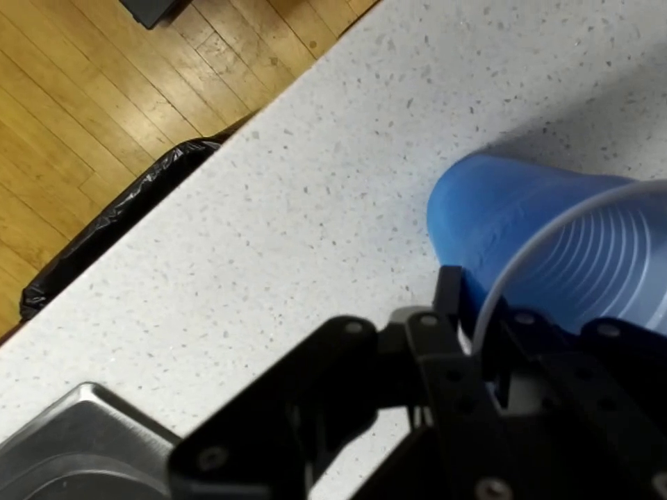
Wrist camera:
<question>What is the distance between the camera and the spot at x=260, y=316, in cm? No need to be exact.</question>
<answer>28 centimeters</answer>
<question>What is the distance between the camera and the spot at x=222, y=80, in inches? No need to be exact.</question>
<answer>42 inches</answer>
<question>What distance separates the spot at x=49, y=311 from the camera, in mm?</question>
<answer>279 millimeters</answer>
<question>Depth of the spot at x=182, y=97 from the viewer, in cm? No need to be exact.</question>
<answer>110 centimeters</answer>
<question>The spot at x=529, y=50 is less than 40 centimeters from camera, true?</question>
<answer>yep</answer>
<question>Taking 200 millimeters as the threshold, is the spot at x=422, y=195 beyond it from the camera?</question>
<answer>yep</answer>
